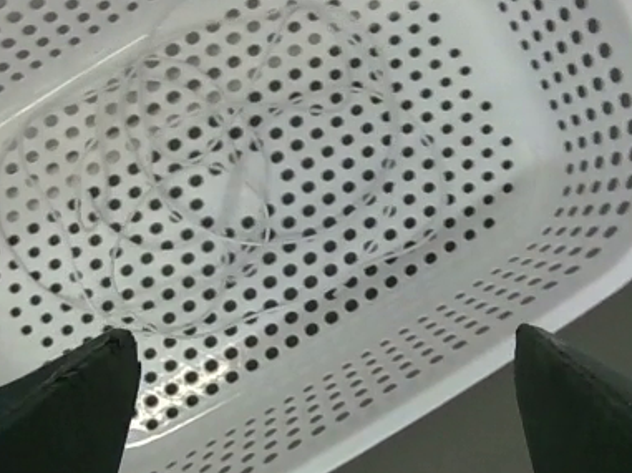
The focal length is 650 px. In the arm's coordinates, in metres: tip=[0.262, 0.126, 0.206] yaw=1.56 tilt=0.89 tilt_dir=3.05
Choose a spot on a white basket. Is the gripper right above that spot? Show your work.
White basket: at (526, 50)
Where the gripper would land: (293, 304)
Offset right in the image ~ 0.115 m
Offset up in the image ~ 0.124 m
Image right, in the arm's axes = (cos(yaw), sin(yaw)) = (cos(1.56), sin(1.56)) = (0.011, 1.000)
Image up, in the arm's axes = (-sin(yaw), cos(yaw)) = (-1.000, 0.011)
Move = offset right * image right + offset up * image up = 0.115 * (0.011, 1.000) + 0.124 * (-1.000, 0.011) = (-0.123, 0.116) m
New position = tip + move = (0.262, 0.126) + (-0.123, 0.116) = (0.139, 0.242) m
Distance to move = sqrt((-0.123)**2 + 0.116**2) = 0.169 m
Lined up (within 0.02 m)? 0.169 >= 0.02, so no
